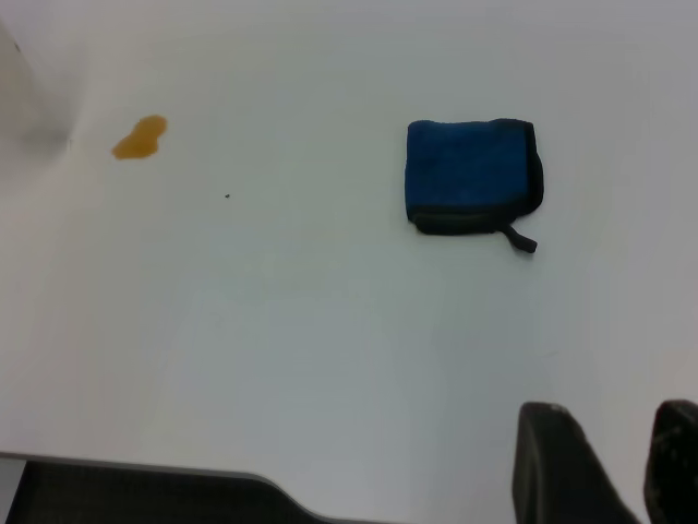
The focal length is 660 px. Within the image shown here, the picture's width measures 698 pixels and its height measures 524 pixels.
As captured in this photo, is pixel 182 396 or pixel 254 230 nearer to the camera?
pixel 182 396

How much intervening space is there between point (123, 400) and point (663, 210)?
0.462 m

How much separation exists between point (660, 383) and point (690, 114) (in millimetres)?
276

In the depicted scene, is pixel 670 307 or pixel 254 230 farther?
pixel 254 230

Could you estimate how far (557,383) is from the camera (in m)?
0.487

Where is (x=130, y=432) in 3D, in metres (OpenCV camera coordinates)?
(-0.155, 0.121, 0.487)

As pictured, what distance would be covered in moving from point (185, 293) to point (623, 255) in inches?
14.05

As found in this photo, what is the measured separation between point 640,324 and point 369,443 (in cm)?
22.6

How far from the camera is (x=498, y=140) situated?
1.947ft

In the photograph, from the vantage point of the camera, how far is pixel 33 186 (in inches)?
24.17

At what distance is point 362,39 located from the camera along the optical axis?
27.28 inches

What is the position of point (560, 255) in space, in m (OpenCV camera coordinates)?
(0.177, -0.010, 0.544)

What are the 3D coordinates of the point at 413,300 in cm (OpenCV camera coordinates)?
(5.7, 2.6, 53.0)

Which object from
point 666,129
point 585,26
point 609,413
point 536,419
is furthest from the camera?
point 585,26

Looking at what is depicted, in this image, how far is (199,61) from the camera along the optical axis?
68.9cm

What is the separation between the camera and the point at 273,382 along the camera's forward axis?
19.71 inches

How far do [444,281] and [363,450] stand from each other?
0.152m

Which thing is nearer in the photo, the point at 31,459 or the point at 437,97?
the point at 31,459

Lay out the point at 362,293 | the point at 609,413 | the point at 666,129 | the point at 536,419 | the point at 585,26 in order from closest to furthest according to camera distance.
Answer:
the point at 536,419 < the point at 609,413 < the point at 362,293 < the point at 666,129 < the point at 585,26

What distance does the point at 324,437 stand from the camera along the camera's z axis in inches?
18.76

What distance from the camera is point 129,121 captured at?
0.649m

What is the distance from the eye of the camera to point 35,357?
523 millimetres

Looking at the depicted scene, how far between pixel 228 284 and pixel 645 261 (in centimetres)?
33.7
